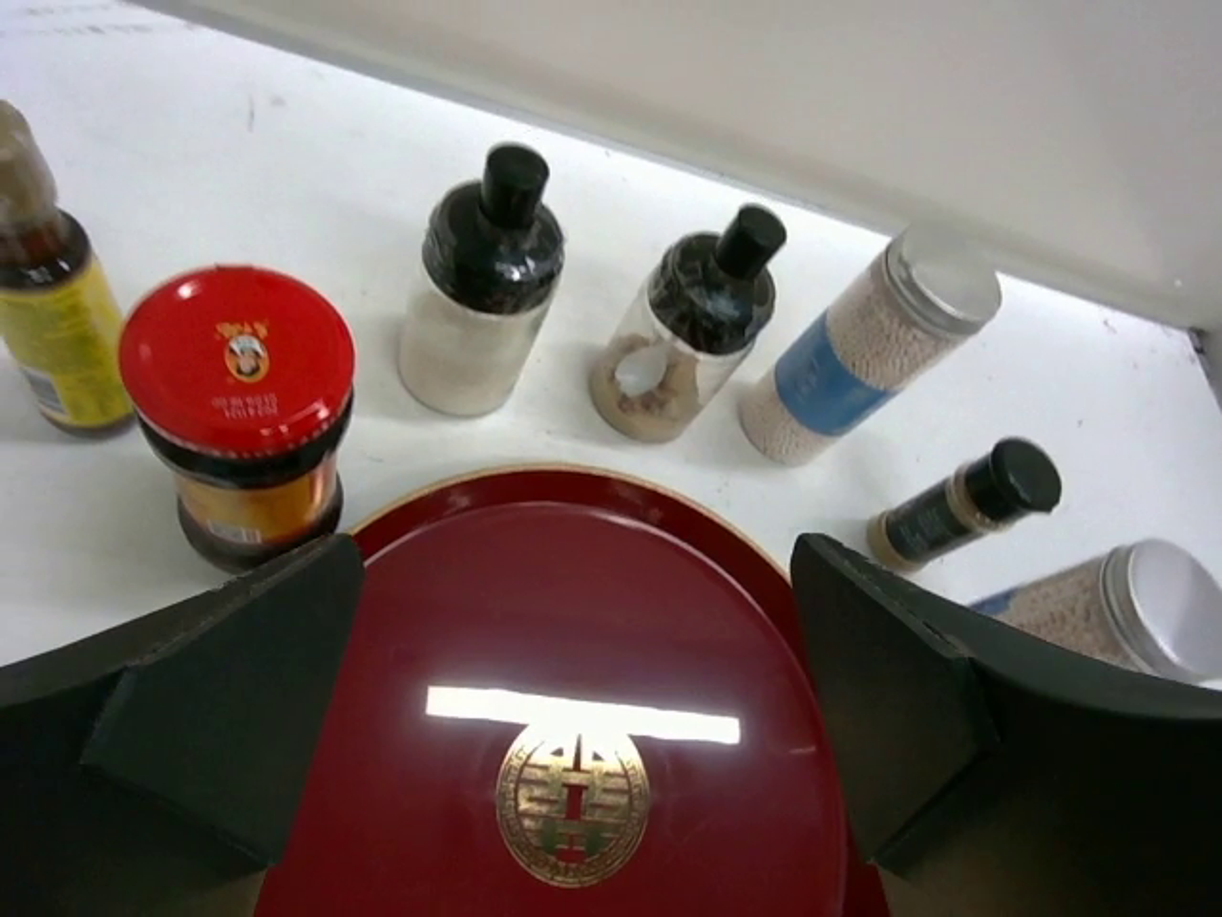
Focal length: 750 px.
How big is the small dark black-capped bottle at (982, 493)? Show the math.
True span ≈ 10.8 cm
Edge pixels: (870, 542), (1052, 464)
Span in pixels = √((1052 − 870)² + (542 − 464)²) = 198 px
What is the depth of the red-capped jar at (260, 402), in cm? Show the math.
True span ≈ 6.3 cm
Edge pixels: (153, 447), (353, 365)
Span in pixels = √((353 − 153)² + (447 − 365)²) = 216 px
Distance from the camera = focal length × true span / span in pixels = 750 × 6.3 / 216 = 21.9 cm
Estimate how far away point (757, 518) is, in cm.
42.9
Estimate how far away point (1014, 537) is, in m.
0.49
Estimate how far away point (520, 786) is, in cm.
32.1
